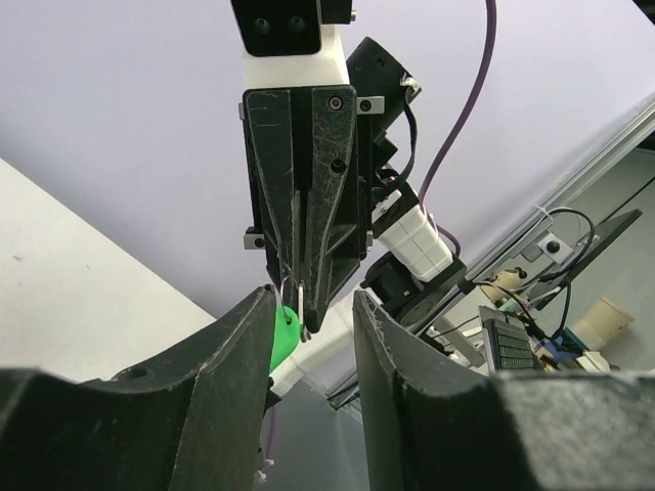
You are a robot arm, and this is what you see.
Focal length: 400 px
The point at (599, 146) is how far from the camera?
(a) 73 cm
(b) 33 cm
(a) 73 cm
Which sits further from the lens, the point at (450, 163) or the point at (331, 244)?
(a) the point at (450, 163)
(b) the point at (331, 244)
(a) the point at (450, 163)
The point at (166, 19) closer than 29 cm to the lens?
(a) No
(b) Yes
(a) No
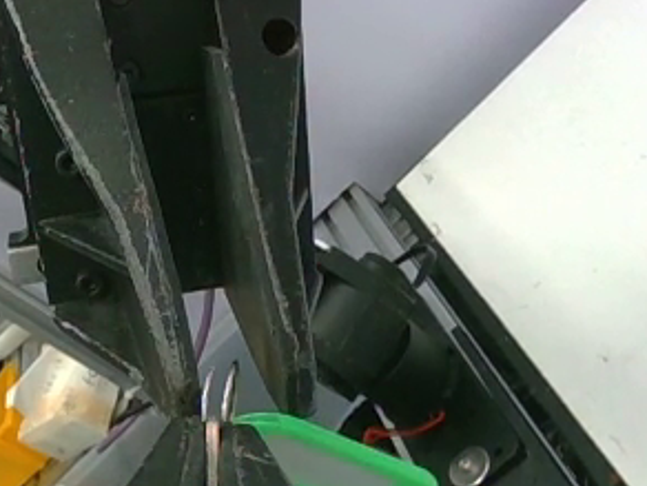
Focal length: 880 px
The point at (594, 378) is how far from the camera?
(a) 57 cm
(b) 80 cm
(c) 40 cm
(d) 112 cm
(a) 57 cm
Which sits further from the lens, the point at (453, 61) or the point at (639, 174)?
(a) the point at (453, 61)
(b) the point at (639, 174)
(a) the point at (453, 61)
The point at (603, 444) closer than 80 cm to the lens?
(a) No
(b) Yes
(b) Yes
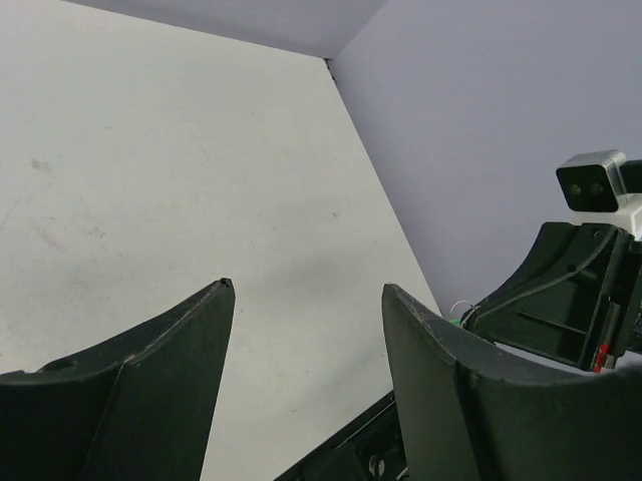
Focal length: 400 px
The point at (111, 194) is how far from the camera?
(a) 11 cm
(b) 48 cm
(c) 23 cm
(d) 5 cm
(b) 48 cm
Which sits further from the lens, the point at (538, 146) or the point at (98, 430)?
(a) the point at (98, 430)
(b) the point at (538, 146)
(b) the point at (538, 146)
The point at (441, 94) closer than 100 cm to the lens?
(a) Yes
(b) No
(a) Yes
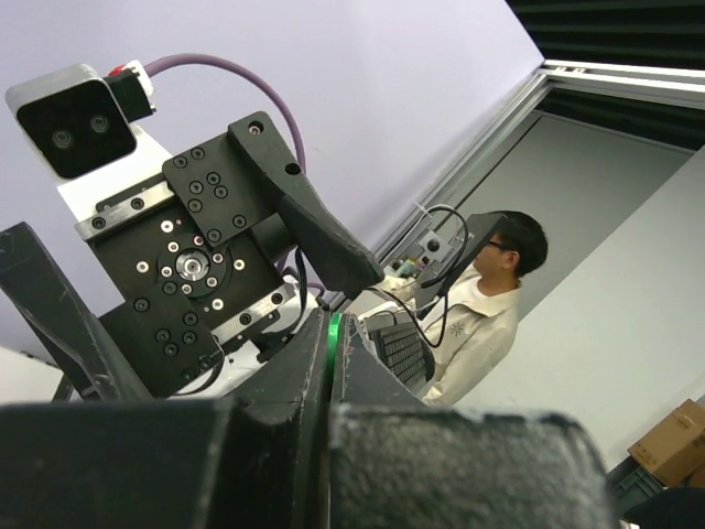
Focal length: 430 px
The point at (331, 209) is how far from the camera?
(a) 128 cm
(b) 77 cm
(b) 77 cm
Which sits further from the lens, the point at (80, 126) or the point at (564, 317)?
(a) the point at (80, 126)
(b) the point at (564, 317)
(b) the point at (564, 317)
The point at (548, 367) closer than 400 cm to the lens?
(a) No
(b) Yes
(b) Yes
